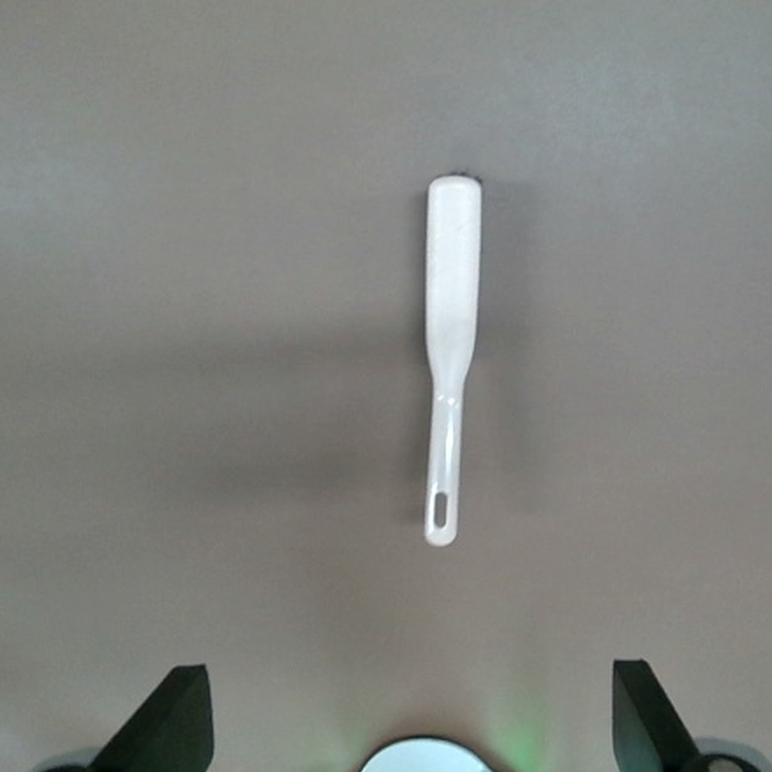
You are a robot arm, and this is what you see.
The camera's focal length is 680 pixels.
| the brush at (448, 360) approach depth from the gripper tips | 15.4 in |
| the brush at (448, 360) sideways distance from gripper | Right by 0.3 in |
